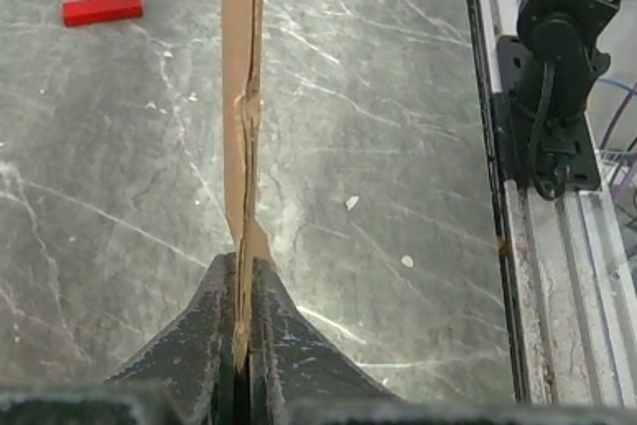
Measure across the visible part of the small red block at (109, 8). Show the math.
Real size ~ 8.7 cm
Edges: (63, 15), (142, 4)
Size in pixels = sqrt((142 - 63)**2 + (15 - 4)**2) = 80 px
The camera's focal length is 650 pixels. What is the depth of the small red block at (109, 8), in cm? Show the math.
Distance = focal length * real size / size in pixels = 650 * 8.7 / 80 = 70.7 cm
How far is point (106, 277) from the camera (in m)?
0.510
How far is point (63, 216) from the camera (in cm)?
54.9
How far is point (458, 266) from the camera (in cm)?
51.0
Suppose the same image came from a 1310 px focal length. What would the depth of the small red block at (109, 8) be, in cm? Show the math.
Distance = focal length * real size / size in pixels = 1310 * 8.7 / 80 = 142.5 cm
